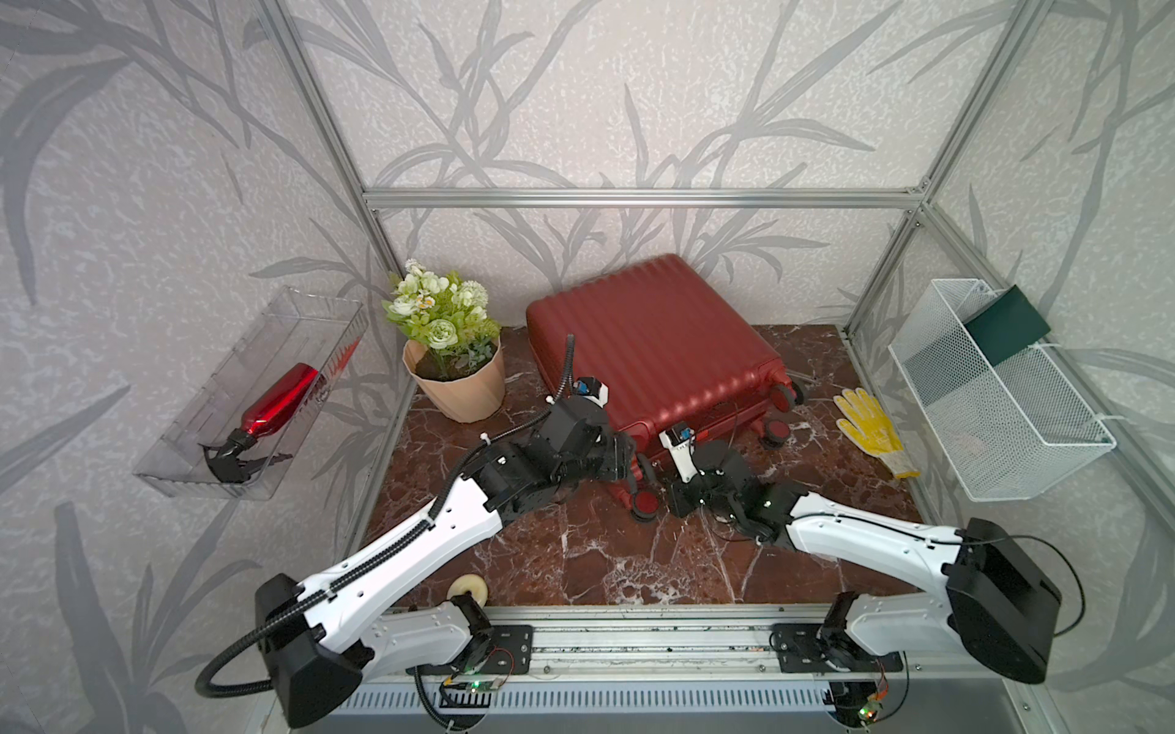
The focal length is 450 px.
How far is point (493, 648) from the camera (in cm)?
74.0
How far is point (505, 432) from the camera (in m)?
0.549
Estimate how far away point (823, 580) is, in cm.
82.7
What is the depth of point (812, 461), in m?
0.980
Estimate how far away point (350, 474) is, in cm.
95.6
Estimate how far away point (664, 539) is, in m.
0.875
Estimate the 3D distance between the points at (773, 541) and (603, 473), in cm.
24.6
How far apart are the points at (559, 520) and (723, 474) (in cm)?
41.4
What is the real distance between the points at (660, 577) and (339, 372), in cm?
65.9
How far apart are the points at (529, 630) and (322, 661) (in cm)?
44.9
